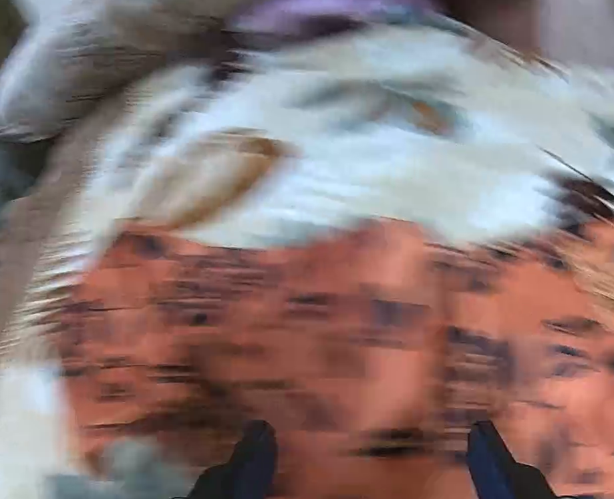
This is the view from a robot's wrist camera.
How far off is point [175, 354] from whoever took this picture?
212 mm
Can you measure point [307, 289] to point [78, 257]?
244 mm
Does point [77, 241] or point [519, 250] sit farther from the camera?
Point [77, 241]
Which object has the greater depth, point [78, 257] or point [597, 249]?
Point [78, 257]
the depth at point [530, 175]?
266 mm
